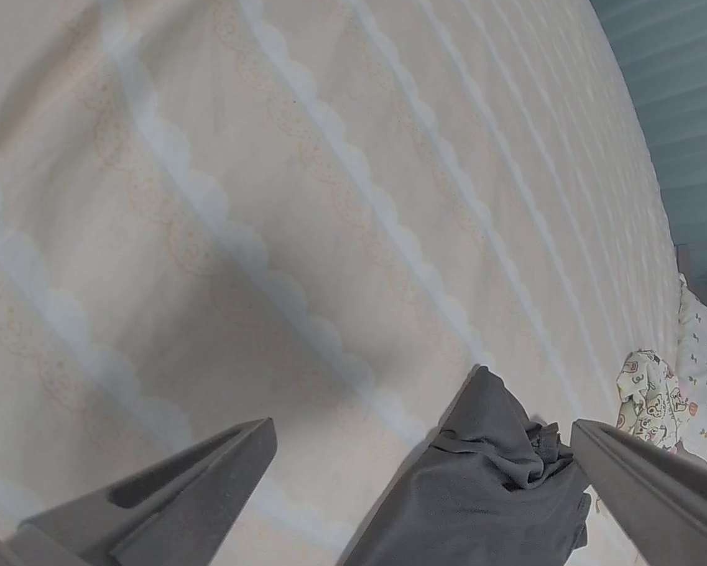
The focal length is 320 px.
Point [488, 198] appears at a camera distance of 24.1cm.
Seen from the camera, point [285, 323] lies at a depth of 15.7cm.
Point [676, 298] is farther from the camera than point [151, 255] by 71.1cm.
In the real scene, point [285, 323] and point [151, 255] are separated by 6.7cm, point to point.
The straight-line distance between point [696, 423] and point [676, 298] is 48.2cm.
